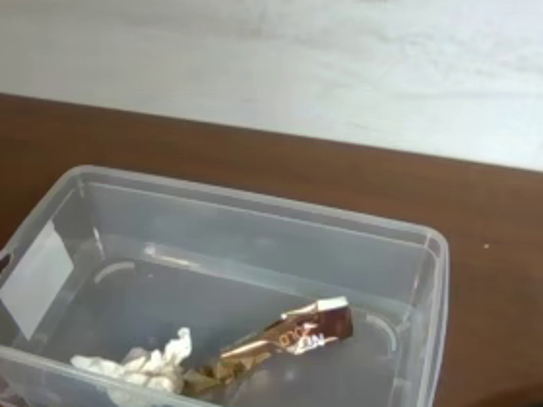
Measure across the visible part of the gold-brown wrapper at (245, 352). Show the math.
Real size ≈ 13.9 cm
Edges: (184, 375), (350, 313)
Size in the image = √((350 - 184)² + (375 - 313)²) = 177 px
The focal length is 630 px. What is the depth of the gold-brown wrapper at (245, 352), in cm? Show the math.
Depth = focal length · real size / size in the image = 630 · 13.9 / 177 = 49.5 cm
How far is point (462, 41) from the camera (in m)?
0.581
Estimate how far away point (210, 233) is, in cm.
54.2
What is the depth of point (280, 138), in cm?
71.2
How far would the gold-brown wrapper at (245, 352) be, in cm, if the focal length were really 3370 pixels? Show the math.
Depth = focal length · real size / size in the image = 3370 · 13.9 / 177 = 264.6 cm
